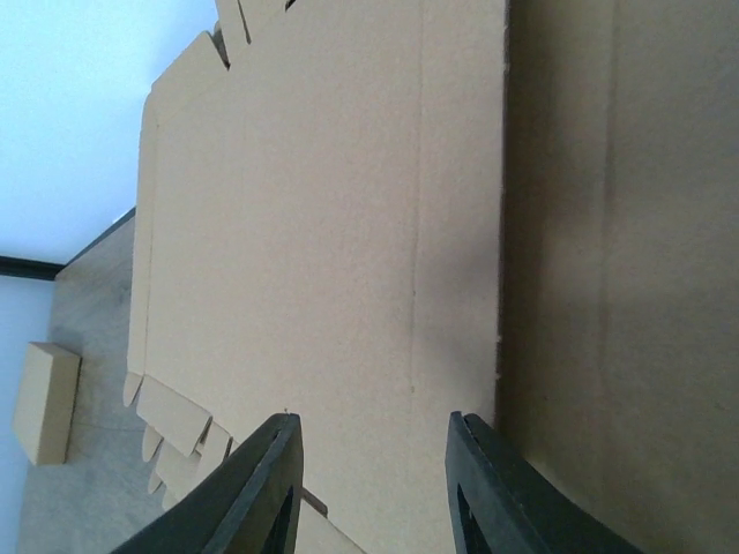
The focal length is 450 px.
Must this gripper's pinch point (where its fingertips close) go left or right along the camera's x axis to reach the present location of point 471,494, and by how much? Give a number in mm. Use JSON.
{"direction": "right", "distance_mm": 17}

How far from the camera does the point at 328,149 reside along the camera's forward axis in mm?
169

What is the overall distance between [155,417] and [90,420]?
0.925 feet

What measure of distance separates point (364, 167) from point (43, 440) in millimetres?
600

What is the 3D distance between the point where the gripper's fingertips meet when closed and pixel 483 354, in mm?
34

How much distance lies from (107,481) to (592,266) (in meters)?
0.500

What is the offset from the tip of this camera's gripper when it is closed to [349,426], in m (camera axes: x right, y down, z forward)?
(-0.008, 0.015, 0.053)

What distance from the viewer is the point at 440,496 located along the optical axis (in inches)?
4.58

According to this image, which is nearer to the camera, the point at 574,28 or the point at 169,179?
the point at 574,28

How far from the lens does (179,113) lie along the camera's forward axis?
29.8 centimetres

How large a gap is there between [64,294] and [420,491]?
0.770 metres

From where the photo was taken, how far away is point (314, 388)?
166 millimetres

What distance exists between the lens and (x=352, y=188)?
0.511ft

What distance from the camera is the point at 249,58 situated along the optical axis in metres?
0.222

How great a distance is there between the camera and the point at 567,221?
0.328ft

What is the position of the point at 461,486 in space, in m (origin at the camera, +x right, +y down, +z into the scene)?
(0.018, 0.041, 0.088)

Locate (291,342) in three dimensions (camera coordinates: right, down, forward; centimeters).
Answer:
(-3.0, 2.6, 18.1)

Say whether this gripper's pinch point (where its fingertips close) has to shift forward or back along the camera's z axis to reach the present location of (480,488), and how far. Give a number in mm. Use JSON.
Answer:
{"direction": "back", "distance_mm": 21}

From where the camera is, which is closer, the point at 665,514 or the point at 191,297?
the point at 665,514

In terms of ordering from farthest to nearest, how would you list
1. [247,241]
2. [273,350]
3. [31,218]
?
1. [31,218]
2. [247,241]
3. [273,350]

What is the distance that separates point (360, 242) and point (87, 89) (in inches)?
12.45

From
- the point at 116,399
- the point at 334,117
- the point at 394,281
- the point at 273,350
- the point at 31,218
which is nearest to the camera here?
the point at 394,281

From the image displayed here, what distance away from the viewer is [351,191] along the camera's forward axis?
0.156m

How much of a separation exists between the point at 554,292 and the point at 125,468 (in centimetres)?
44.2

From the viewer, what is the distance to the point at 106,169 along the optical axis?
0.466 m

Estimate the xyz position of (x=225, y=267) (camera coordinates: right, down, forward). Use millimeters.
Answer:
(-74, -5, 236)

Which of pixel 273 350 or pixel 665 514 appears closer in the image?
pixel 665 514
